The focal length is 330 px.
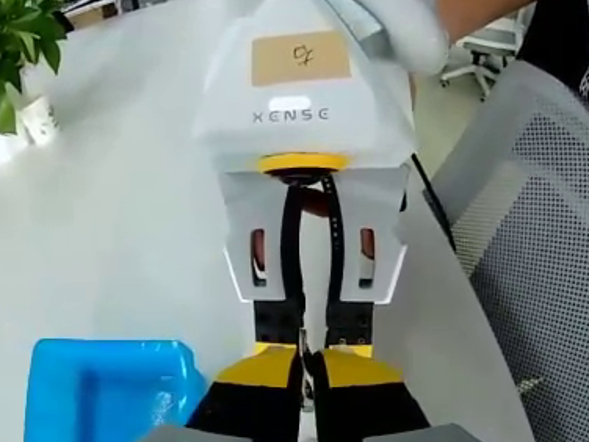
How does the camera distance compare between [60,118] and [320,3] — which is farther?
[60,118]

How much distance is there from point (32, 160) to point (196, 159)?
312 mm

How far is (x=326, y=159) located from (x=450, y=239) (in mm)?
248

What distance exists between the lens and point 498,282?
252mm

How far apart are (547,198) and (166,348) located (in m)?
0.299

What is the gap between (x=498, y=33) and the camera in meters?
1.524

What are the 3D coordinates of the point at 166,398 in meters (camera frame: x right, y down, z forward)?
(-0.088, 0.123, 0.192)

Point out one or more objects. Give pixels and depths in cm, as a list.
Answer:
- container (96, 427): 17.2 cm

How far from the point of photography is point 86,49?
82.3 cm

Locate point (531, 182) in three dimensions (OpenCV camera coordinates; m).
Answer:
(0.203, -0.030, 0.230)

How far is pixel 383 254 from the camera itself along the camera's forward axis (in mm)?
144

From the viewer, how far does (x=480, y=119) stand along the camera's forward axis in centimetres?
25.6

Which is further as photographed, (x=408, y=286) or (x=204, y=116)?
(x=408, y=286)

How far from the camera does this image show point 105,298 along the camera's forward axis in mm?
248

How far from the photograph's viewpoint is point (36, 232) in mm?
300

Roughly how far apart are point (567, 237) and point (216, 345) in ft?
0.916

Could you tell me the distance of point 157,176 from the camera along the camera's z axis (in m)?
0.351

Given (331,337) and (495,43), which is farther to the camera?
(495,43)
